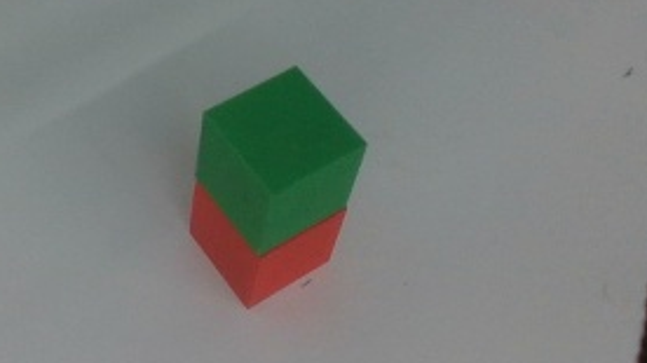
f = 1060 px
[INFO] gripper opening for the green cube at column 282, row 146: 6.7 centimetres
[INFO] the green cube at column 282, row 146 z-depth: 42.8 centimetres
